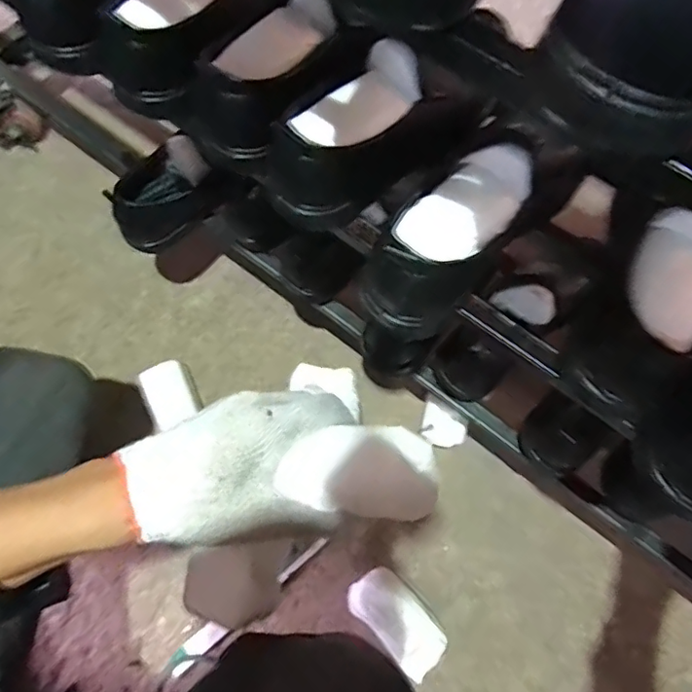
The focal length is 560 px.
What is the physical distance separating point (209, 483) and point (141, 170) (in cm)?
48.1

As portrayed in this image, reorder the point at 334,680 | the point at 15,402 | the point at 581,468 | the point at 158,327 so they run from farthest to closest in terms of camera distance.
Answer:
1. the point at 158,327
2. the point at 581,468
3. the point at 15,402
4. the point at 334,680

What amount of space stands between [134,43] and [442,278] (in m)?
0.315

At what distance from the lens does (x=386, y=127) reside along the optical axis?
0.427 meters

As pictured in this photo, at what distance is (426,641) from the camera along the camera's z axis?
67.4cm

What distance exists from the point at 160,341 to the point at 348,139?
54.6cm

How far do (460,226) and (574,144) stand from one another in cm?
14.6

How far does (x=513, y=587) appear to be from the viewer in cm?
74.4

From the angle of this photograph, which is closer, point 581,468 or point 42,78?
point 581,468

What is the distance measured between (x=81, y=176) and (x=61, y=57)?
45.2cm

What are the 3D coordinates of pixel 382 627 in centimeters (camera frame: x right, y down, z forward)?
(4.3, 32.3, 66.8)

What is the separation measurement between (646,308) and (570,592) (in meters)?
0.514

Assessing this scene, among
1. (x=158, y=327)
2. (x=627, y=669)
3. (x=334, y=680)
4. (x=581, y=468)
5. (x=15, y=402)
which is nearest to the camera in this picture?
(x=334, y=680)

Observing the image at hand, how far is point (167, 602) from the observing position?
0.745 m

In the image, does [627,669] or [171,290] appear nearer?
[627,669]

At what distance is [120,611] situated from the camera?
73.8 cm

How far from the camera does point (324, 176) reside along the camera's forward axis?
0.470 metres

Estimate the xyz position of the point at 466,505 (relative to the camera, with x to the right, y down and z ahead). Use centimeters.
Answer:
(16.7, 21.7, 77.5)

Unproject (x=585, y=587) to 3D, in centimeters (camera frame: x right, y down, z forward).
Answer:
(31.5, 31.5, 73.8)

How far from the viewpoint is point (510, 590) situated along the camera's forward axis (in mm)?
744

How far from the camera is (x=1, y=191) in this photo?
931 mm

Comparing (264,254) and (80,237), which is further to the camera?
(80,237)

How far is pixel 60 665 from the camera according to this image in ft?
2.364
